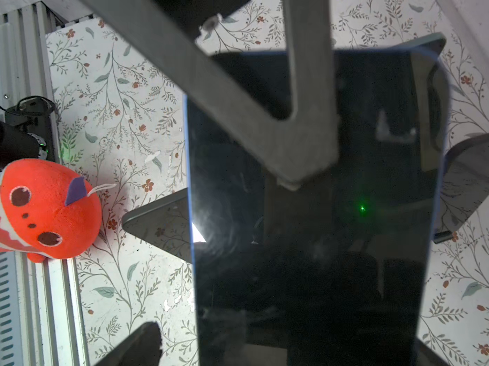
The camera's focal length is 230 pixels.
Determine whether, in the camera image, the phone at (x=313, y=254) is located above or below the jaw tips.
Above

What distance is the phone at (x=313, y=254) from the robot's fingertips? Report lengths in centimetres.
About 4.5 centimetres

